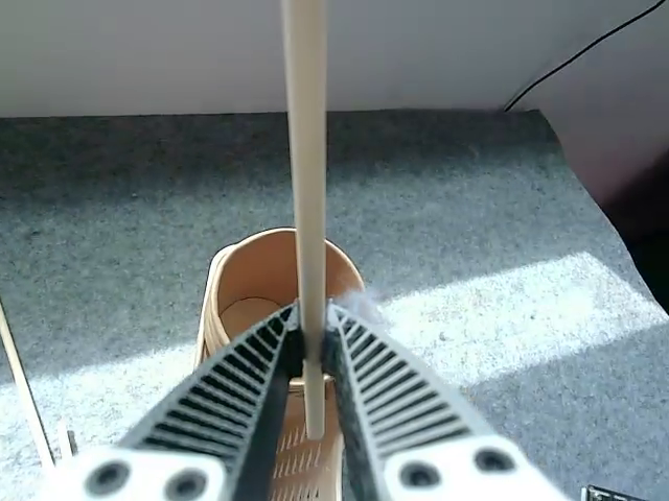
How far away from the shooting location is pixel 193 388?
0.313ft

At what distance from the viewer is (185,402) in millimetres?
92

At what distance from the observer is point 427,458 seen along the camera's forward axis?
0.248ft

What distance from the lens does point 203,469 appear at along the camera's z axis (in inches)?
2.91

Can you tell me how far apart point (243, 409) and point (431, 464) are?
3.7cm

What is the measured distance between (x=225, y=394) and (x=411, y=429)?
3.7cm

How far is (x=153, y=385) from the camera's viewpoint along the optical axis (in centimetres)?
42.8

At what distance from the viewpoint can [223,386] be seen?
98 mm

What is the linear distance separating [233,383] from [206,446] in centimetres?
1.8

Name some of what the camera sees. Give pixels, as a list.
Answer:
- paper cup (262, 287)

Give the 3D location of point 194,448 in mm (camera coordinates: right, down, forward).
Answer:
(-24, 35, 81)

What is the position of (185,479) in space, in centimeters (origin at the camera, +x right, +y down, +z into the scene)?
(-2.3, 3.6, 7.3)

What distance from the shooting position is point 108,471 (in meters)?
0.074

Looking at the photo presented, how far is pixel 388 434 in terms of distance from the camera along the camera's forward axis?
3.30 inches
